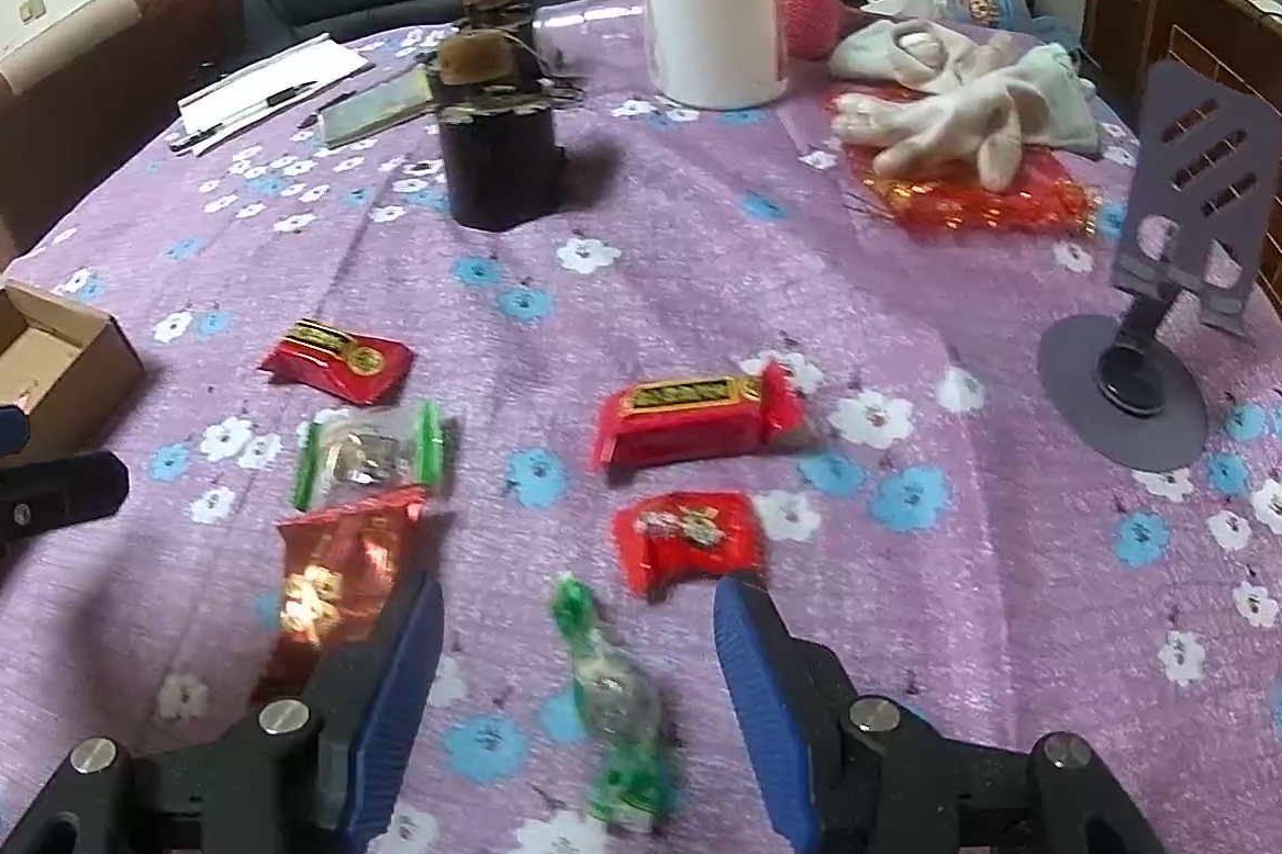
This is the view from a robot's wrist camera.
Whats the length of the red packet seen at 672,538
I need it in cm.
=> Approx. 4.1 cm.
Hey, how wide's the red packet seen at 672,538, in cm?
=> Approx. 2.5 cm.
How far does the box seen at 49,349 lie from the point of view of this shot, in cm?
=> Approx. 33.5 cm.
